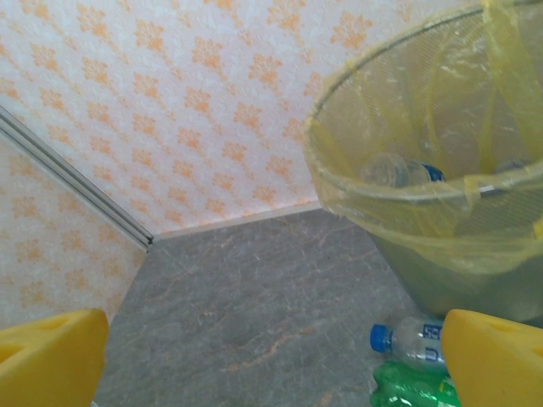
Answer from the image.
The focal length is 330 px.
If the gripper moved a little to the left in this view, would it get closer to the blue cap @ <379, 341>?

no

If a plan requires the blue cap @ <379, 341> to be right of the gripper in the camera view, is that requirement met?

yes

